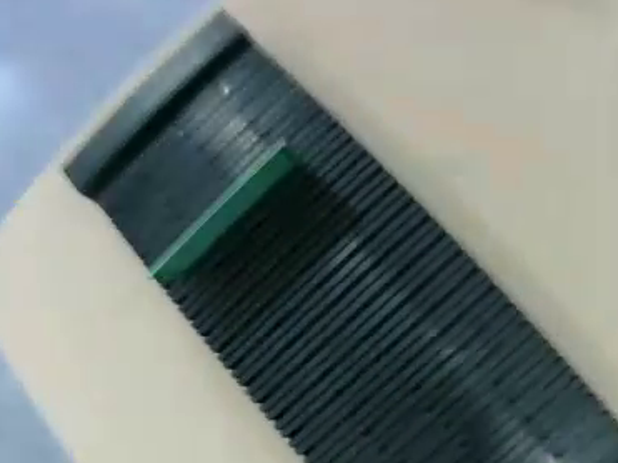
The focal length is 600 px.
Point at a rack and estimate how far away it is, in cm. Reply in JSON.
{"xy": [390, 393], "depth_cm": 39.5}
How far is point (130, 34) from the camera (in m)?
1.39
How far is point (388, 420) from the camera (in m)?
0.39
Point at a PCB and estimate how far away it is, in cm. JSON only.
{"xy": [224, 209], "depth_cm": 37.4}
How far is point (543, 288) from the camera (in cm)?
40.2
